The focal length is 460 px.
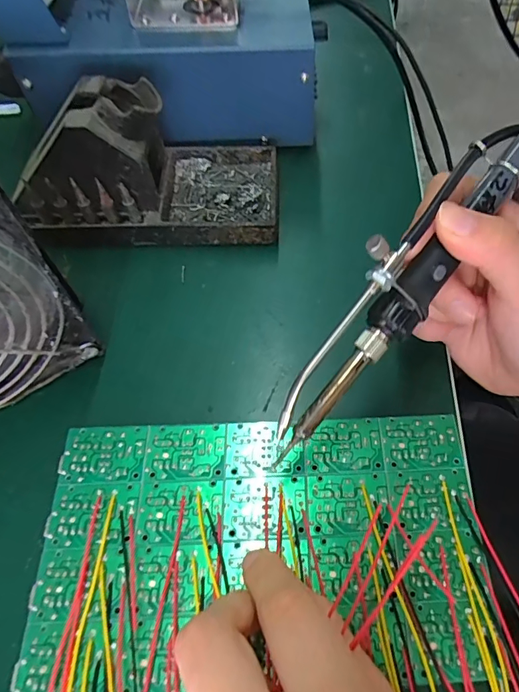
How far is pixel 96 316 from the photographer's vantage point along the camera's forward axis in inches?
10.50

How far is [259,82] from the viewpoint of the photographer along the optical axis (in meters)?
0.292

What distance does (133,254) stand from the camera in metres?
0.290

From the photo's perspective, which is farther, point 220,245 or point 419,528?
point 220,245

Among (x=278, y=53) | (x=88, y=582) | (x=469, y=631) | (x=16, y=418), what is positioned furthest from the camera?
(x=278, y=53)

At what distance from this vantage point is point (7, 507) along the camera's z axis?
21.2 centimetres

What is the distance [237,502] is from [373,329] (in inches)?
3.62

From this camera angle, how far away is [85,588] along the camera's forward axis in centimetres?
18.0

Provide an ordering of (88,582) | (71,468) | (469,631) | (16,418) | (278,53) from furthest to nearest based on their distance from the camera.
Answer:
(278,53), (16,418), (71,468), (88,582), (469,631)

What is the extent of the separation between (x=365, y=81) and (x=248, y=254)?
21.5cm

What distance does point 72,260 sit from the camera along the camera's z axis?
288 mm

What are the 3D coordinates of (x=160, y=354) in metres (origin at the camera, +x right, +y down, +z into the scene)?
(-0.051, 0.005, 0.250)

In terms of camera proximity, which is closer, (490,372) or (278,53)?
(490,372)

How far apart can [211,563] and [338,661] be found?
76 millimetres

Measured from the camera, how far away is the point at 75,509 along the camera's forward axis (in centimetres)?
19.6

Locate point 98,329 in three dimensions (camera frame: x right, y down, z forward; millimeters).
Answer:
(-85, -8, 261)

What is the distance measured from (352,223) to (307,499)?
208 mm

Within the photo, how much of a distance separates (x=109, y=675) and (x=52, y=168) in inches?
9.43

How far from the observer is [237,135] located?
1.055 ft

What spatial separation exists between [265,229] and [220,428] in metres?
0.127

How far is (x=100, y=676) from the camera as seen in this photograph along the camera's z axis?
16.4 centimetres

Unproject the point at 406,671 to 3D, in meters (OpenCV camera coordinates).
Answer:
(0.052, 0.116, 0.153)

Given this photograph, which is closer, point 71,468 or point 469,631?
point 469,631
